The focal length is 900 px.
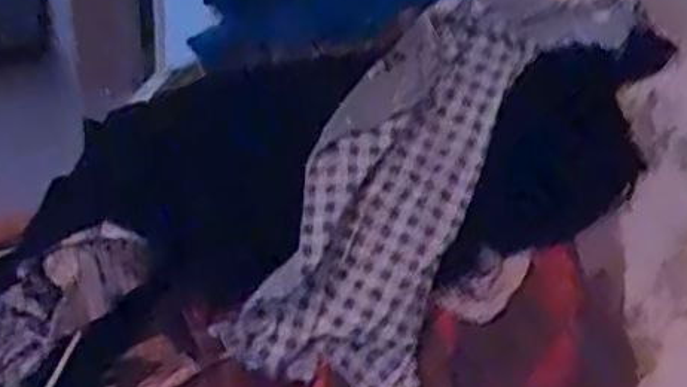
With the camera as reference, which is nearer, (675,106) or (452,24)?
(675,106)

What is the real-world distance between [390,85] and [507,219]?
0.17 metres

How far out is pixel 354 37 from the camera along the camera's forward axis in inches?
41.95

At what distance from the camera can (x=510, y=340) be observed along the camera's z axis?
2.771ft

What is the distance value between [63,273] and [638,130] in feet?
1.78

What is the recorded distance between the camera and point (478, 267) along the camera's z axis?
0.84m

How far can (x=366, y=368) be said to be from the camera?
801mm

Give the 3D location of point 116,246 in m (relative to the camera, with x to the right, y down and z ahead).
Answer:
(-0.202, 0.047, 0.801)

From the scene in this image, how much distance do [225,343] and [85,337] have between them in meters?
0.12

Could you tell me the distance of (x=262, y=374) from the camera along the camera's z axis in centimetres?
77.1

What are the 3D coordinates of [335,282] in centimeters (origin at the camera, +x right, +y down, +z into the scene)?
(-0.7, 7.7, 78.4)

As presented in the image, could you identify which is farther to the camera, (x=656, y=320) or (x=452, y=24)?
(x=452, y=24)

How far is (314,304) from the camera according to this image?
78.0 centimetres

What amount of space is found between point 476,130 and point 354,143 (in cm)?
12.2

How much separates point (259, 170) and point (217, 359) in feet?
1.19

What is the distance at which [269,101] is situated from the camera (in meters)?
1.00

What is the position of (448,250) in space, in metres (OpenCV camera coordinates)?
(0.096, 0.052, 0.819)

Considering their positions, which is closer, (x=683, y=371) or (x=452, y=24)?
(x=683, y=371)

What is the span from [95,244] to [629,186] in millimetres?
491

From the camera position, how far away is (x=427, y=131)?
83.8 centimetres

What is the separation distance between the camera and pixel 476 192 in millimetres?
832
